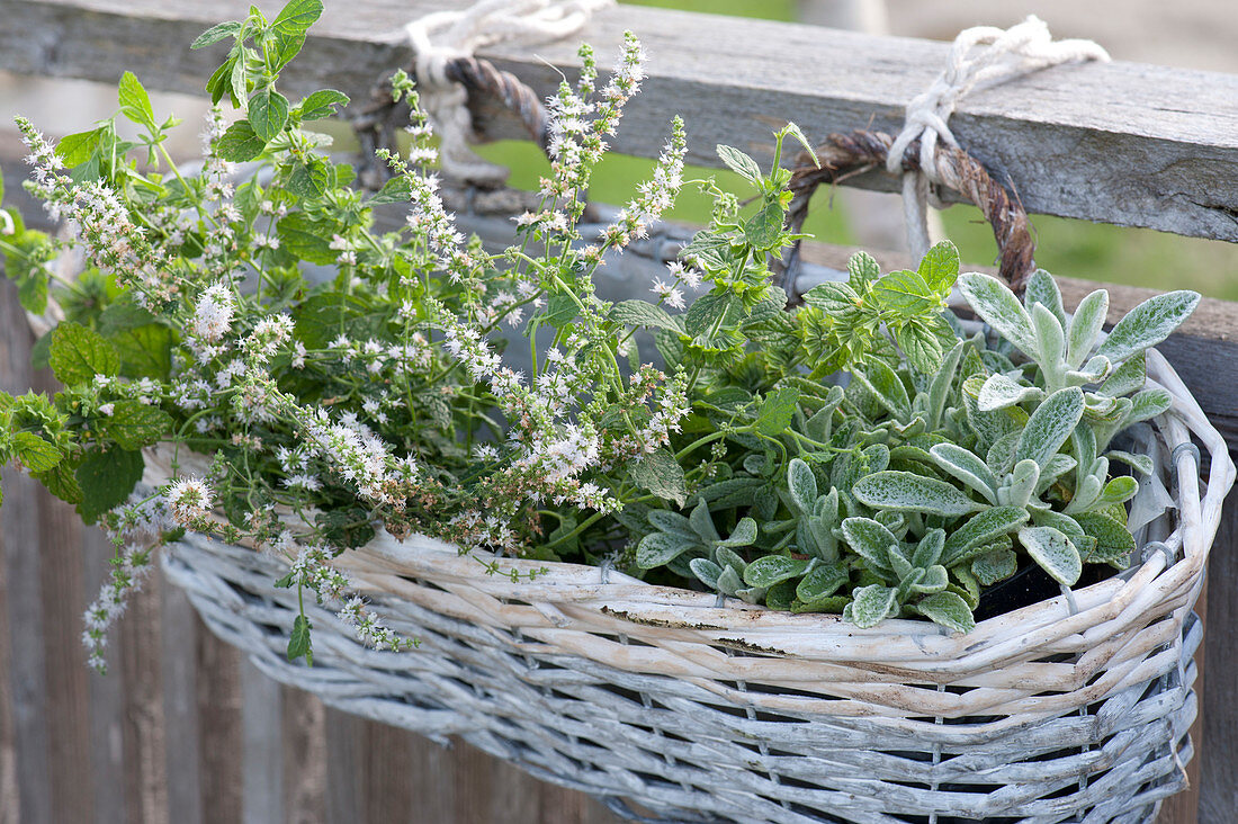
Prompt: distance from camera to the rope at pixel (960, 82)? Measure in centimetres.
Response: 75.2

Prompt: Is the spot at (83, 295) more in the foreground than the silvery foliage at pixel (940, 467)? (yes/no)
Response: No

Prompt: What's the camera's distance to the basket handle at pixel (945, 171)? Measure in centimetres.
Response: 73.7

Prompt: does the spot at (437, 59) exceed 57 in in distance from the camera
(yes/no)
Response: No

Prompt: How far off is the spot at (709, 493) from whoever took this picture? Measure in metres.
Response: 0.685

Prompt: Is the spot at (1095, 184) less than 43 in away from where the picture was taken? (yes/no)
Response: Yes

